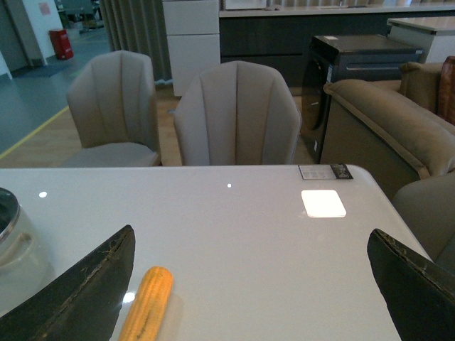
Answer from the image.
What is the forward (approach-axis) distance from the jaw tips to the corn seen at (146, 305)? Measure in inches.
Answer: To be level with the corn seen at (146, 305), the gripper must still advance 7 in.
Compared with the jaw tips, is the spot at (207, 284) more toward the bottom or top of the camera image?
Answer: The spot at (207, 284) is nearer the bottom of the camera image than the jaw tips.
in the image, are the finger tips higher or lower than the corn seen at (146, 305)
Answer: The finger tips are higher in the image.
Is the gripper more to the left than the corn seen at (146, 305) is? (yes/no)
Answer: no
